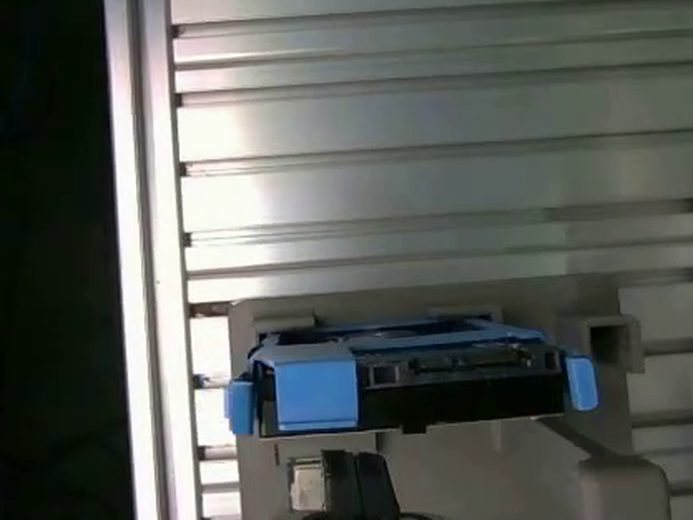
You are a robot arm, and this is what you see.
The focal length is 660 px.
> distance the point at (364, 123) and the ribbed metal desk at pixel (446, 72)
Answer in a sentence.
It comes to 55 mm.
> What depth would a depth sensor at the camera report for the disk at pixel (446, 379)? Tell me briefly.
Somewhere near 218 mm.
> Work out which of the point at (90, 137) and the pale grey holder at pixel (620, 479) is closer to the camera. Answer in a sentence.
It looks like the pale grey holder at pixel (620, 479) is nearer.
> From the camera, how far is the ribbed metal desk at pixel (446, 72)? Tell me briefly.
Maybe 374 mm.
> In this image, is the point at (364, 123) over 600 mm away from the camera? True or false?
false
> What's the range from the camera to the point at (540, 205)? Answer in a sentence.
I'd estimate 378 mm.
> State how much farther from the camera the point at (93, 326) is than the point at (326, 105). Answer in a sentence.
It's 793 mm deeper.
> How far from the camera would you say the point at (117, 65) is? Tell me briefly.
Looks like 360 mm.
